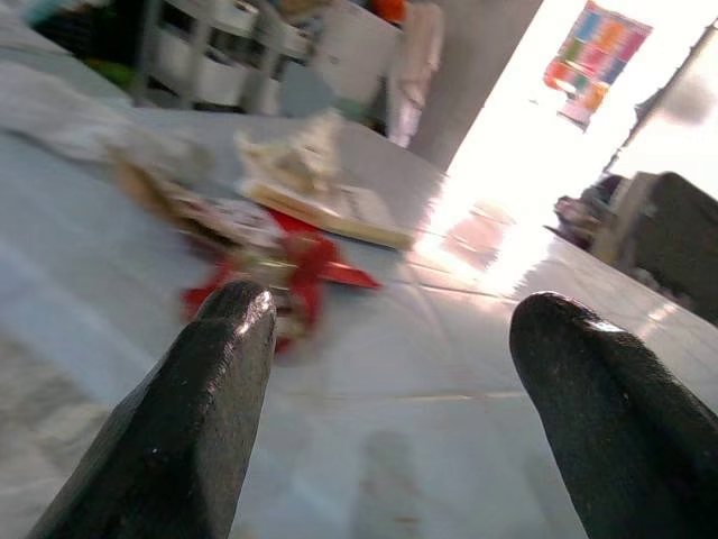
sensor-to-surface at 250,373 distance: 8.0 centimetres
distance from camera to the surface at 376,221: 43.1 centimetres
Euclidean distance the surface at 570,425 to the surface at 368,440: 14.3 centimetres
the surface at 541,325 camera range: 9.1 centimetres
